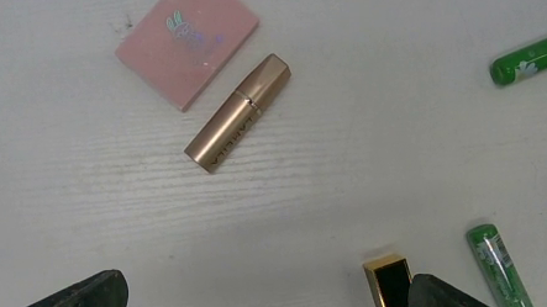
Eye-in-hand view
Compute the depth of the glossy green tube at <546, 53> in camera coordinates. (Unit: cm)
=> 29.8 centimetres.
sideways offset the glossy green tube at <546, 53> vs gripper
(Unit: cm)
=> Right 16.8 centimetres.
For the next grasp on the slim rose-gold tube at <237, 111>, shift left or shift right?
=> Left.
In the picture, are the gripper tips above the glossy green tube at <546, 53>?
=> No.
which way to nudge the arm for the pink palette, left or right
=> Left.
